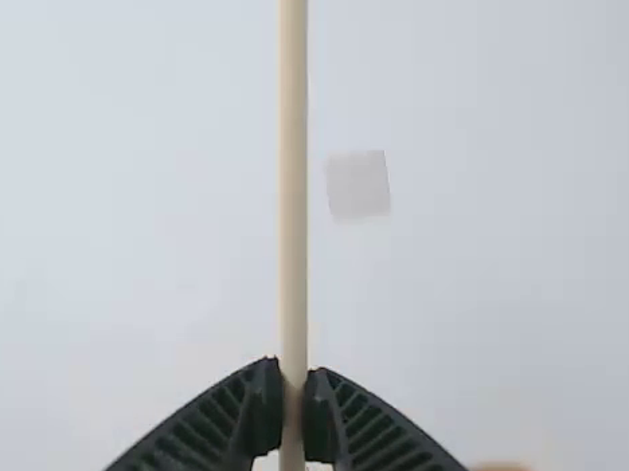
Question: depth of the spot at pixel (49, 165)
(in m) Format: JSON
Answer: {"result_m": 0.607}

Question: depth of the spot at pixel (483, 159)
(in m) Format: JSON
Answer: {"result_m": 0.540}

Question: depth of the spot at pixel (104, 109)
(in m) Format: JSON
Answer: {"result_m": 0.594}

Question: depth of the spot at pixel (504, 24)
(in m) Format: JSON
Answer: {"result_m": 0.530}

